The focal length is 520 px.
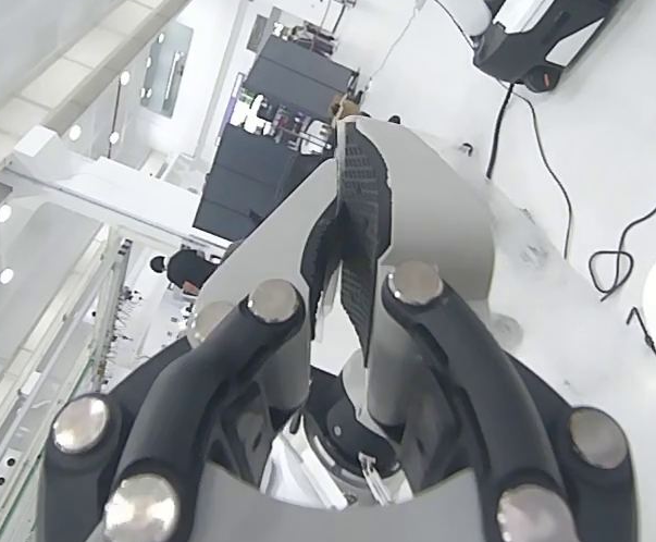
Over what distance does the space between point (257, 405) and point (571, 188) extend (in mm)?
1748

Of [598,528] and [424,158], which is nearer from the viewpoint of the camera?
[598,528]

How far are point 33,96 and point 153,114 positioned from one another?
149.8 cm

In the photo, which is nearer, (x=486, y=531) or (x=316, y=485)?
(x=486, y=531)

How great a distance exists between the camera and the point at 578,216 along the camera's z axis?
1.561 m

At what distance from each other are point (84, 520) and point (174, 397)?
0.054 feet

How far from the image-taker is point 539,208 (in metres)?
1.775

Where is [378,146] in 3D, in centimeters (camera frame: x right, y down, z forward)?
(1.0, -2.6, 10.8)

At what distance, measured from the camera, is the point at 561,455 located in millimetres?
72

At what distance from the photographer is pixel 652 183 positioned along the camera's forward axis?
4.264 feet

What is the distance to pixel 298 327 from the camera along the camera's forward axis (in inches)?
3.46

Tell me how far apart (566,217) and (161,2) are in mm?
5702

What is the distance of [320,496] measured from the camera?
1.017 ft

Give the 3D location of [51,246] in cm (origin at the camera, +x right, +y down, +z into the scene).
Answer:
(-296.5, -25.1, 571.6)

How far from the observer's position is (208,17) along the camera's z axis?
595.7 cm

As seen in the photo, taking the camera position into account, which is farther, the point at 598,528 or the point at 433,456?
the point at 433,456

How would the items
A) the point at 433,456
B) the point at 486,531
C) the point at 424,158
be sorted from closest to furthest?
the point at 486,531 < the point at 433,456 < the point at 424,158

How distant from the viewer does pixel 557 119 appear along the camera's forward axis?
180.8cm

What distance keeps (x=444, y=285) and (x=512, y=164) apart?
2.100 metres

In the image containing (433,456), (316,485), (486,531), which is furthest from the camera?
(316,485)

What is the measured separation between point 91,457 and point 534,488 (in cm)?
5.5

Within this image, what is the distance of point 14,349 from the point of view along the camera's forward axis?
558.4 centimetres

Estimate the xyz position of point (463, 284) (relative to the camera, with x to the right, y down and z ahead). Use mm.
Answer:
(25, 3, 99)
